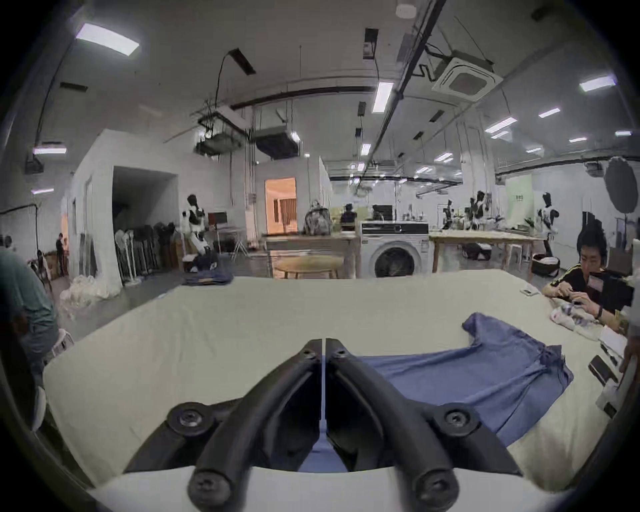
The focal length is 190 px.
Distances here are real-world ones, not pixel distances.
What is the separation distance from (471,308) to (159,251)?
5367mm

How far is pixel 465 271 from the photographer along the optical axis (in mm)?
951

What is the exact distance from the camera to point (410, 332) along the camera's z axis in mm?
483

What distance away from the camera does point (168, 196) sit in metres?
3.736

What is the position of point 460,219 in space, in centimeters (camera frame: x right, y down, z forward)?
(479.0, -128.4, 528.9)

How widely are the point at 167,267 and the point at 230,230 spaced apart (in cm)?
211.0

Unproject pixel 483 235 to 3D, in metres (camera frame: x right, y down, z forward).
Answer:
(1.625, -0.208, 1.433)

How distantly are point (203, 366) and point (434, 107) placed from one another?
852.5 cm

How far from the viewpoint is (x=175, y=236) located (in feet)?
12.335

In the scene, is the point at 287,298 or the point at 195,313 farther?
the point at 287,298

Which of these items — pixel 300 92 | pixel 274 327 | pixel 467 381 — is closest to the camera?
pixel 467 381

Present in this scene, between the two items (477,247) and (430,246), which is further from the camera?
(477,247)

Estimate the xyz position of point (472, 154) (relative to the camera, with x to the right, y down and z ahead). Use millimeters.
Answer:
(5136, -3456, 4441)

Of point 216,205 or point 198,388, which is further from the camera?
point 216,205

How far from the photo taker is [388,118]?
3982mm

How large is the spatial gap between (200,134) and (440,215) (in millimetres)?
8889

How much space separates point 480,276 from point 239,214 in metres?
6.170

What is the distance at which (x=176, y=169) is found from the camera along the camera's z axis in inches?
139.70

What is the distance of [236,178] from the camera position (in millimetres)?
5469

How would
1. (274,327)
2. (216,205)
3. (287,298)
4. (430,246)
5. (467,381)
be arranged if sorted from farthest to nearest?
1. (216,205)
2. (430,246)
3. (287,298)
4. (274,327)
5. (467,381)

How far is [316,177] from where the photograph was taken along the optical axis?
6024 millimetres

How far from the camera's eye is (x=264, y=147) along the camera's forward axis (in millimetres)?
4868

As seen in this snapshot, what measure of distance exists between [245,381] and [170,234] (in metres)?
4.483
